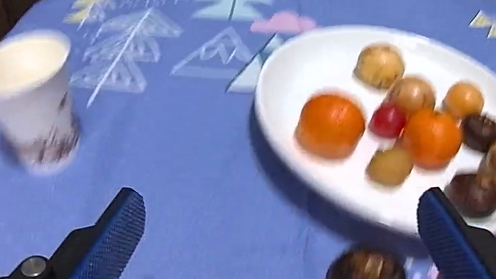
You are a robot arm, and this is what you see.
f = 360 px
> To swap the places of the small orange near 332,125 and the white paper cup, which way in the image must the white paper cup move, left or right?
Right.
> Taking x as the pixel column, increasing rightward, which object would argmin over x return: the white paper cup or the small orange near 332,125?
The white paper cup.
> Cropping slivers off the image's lower edge, which object is lost sooner, the small orange near 332,125 or the white paper cup?
The small orange.
